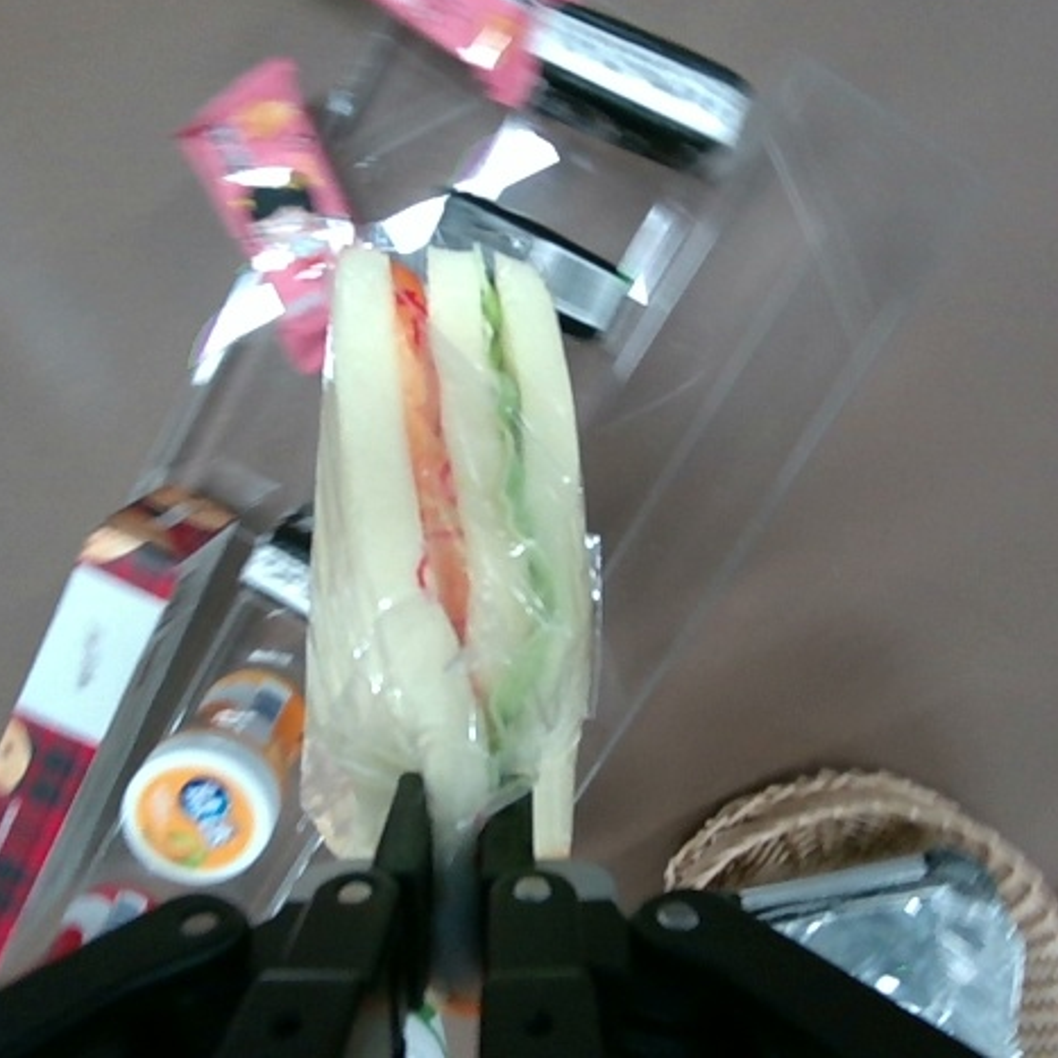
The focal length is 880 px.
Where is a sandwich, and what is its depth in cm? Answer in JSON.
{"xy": [449, 565], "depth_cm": 16.2}
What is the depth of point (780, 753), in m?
0.502
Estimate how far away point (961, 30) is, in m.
0.421
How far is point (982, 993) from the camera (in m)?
0.450
